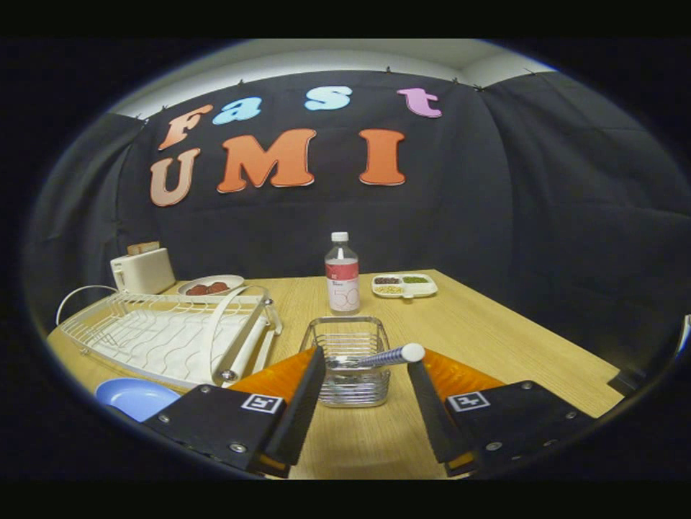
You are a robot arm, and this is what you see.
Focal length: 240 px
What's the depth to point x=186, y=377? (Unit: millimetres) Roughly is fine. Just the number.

210

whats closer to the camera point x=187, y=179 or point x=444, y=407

point x=444, y=407

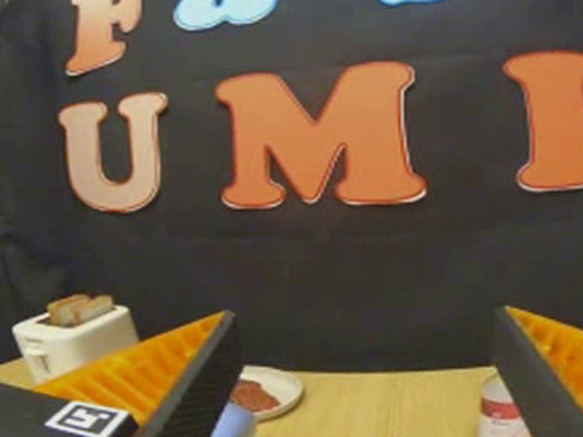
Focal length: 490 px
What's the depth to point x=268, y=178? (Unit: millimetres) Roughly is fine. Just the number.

872

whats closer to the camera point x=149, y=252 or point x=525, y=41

point x=525, y=41

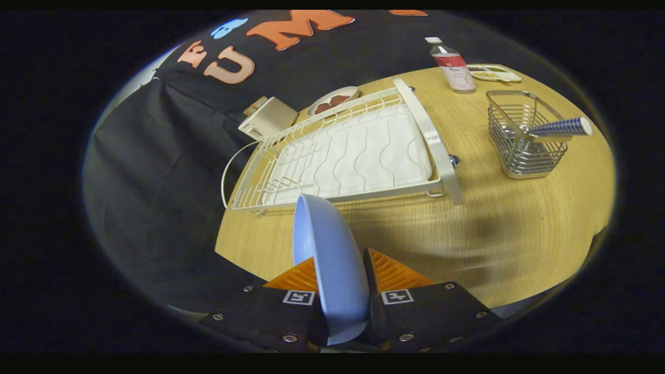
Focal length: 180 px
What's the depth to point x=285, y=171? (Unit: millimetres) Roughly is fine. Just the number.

452

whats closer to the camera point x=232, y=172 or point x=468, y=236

point x=468, y=236

